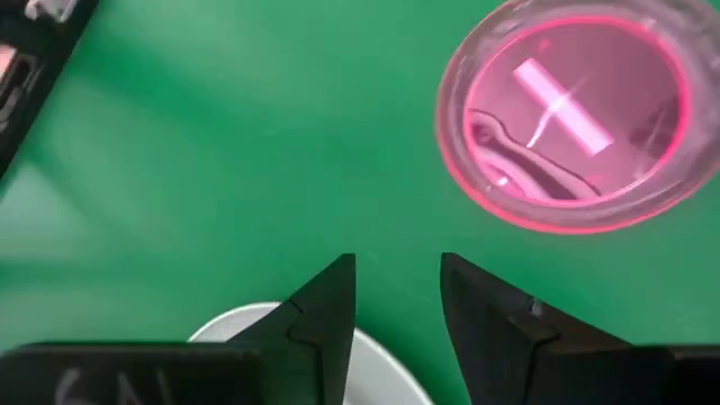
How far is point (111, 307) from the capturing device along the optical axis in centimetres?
35.8

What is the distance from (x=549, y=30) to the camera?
0.772 ft

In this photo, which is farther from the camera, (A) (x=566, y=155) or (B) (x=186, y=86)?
(B) (x=186, y=86)

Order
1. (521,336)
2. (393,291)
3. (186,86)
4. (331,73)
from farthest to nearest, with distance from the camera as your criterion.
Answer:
1. (186,86)
2. (331,73)
3. (393,291)
4. (521,336)

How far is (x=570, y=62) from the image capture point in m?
0.229

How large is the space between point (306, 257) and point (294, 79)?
0.152 metres

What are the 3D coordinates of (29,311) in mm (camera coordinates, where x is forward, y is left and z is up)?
(411, 376, -119)

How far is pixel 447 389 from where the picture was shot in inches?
9.22

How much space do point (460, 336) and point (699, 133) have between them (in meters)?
0.201

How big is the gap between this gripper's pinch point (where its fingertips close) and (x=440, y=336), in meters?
0.155

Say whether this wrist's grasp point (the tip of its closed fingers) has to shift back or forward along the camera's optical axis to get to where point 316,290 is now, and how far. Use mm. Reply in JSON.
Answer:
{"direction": "back", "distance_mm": 31}

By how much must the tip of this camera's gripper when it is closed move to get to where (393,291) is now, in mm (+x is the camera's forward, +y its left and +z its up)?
(149, -12, -42)

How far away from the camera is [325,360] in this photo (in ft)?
0.205

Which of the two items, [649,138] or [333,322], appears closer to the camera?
[333,322]

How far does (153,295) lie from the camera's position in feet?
1.111

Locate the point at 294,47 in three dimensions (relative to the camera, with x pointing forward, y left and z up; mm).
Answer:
(318, 58, 138)

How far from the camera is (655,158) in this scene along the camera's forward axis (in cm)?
20.3

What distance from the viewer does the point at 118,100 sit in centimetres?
40.0

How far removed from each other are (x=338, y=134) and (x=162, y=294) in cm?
21.9

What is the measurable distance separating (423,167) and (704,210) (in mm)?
160

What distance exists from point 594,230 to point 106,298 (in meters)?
0.426

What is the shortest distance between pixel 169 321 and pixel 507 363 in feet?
1.103

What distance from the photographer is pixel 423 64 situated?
272 millimetres

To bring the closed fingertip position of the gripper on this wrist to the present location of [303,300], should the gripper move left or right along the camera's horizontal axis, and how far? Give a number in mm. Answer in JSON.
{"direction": "left", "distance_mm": 22}

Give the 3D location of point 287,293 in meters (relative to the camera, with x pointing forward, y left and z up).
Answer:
(0.288, 0.058, -0.069)

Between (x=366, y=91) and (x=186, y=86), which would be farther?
(x=186, y=86)

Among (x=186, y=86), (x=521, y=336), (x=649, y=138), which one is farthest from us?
(x=186, y=86)
